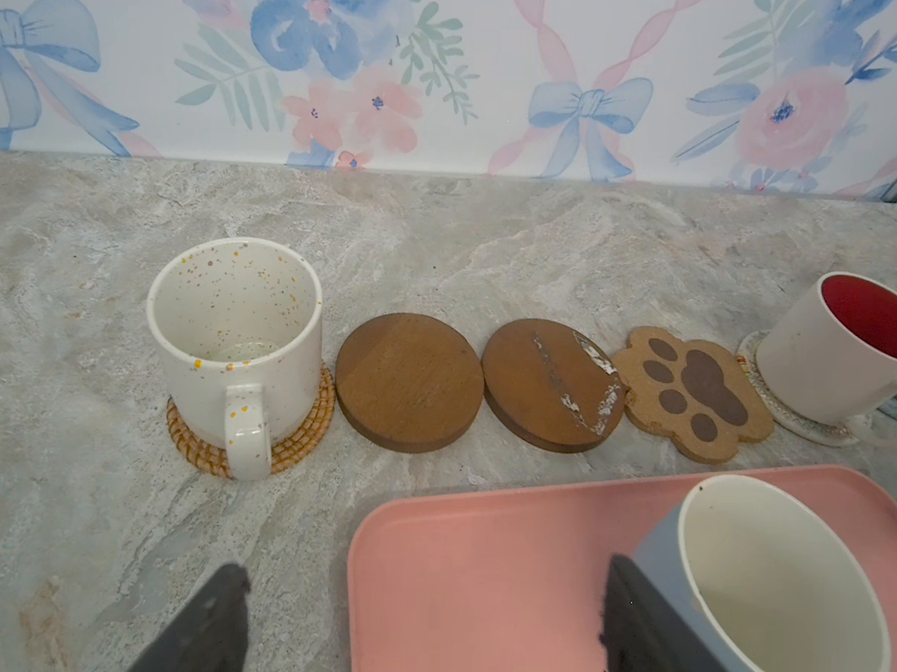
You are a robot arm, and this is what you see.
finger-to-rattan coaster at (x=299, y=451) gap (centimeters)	24.0
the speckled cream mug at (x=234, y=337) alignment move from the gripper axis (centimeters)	12.6 left, then 9.1 down
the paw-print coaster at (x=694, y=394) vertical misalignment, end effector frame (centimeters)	15.6 down
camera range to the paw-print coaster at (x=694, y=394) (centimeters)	39.8
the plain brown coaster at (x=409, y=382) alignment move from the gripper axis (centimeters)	0.7 left, then 12.4 down
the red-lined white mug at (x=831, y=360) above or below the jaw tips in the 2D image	above
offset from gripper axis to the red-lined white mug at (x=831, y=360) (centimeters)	29.8 right, then 11.5 down
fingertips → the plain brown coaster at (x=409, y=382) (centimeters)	26.1
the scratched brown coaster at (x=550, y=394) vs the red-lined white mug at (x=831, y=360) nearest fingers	scratched brown coaster
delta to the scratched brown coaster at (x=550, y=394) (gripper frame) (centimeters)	9.6 right, then 13.9 down, then 23.7 forward
